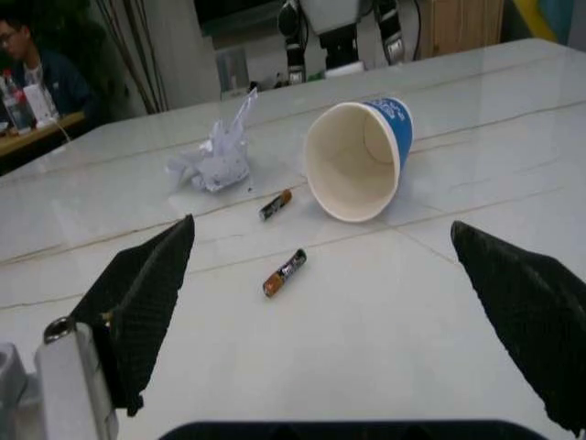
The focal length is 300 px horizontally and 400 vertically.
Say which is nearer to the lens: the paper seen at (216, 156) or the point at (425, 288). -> The point at (425, 288) is nearer.
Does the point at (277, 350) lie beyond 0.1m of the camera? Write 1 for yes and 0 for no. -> 1
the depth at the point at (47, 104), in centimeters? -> The point at (47, 104) sits about 161.8cm away.
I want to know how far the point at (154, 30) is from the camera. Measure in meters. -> Depth: 2.546m.
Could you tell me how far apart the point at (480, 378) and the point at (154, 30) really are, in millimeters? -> It's about 2994mm.
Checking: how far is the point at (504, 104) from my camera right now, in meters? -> That's 0.409m.
